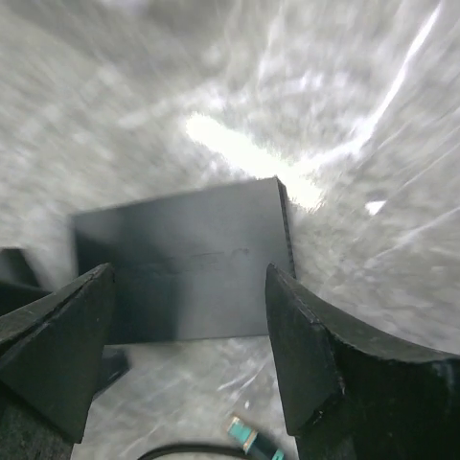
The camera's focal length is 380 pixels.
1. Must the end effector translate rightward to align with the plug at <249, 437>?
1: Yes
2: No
1
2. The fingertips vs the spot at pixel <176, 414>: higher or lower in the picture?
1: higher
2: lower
1
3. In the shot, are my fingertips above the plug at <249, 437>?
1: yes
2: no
1
